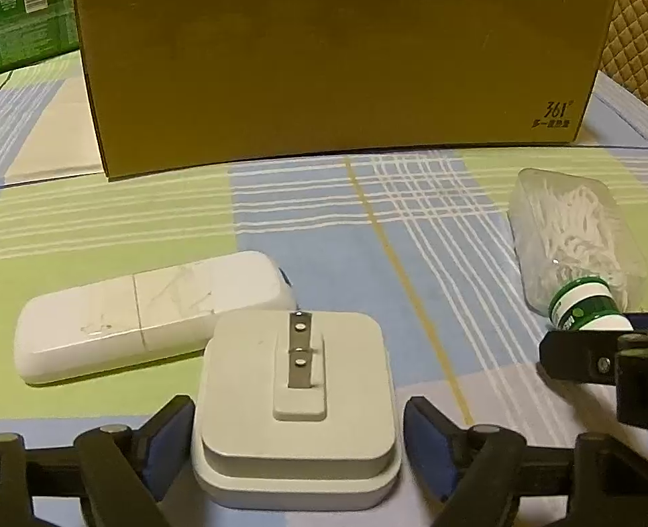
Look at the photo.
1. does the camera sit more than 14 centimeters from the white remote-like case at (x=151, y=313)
yes
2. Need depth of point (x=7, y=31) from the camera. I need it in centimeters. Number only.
37.9
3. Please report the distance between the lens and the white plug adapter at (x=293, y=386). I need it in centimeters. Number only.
13.6
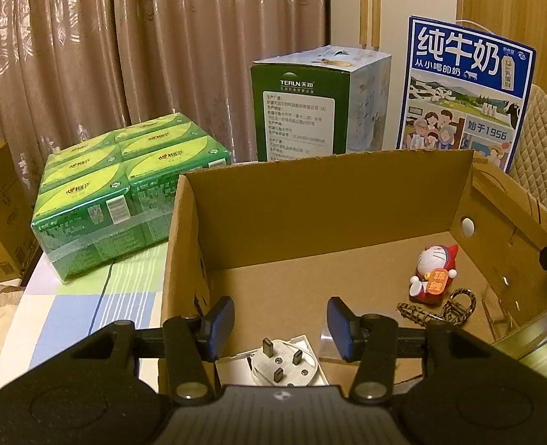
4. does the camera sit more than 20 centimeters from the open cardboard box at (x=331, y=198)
yes
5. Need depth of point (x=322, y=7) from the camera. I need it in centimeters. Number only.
103.0
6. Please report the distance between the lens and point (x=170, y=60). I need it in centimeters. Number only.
108.8
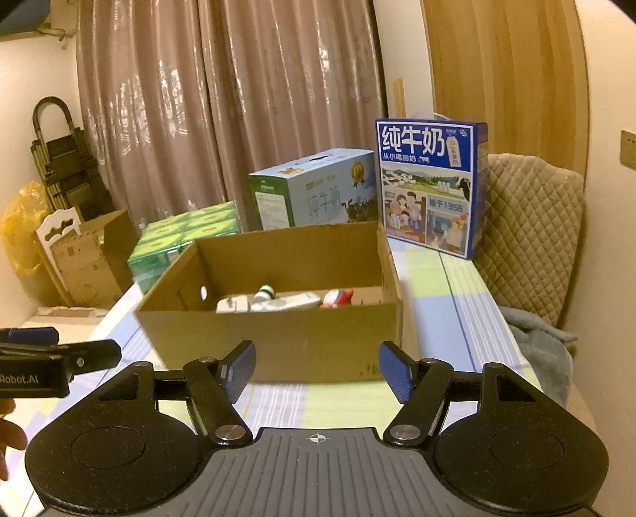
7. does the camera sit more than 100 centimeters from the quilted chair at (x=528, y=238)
no
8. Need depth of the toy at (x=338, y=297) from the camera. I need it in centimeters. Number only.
45.5
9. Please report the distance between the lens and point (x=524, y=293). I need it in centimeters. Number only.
68.6
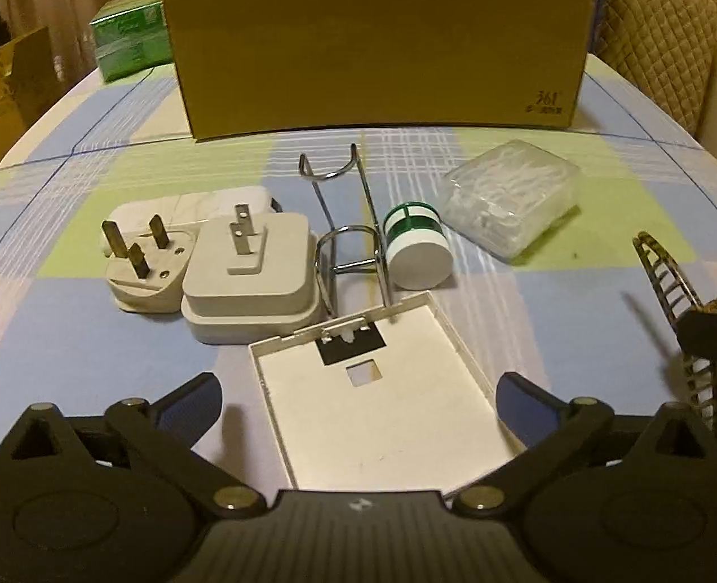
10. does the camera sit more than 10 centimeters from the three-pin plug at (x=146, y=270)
yes
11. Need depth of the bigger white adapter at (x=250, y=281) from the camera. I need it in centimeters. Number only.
17.5
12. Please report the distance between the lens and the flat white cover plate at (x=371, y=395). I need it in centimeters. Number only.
16.7
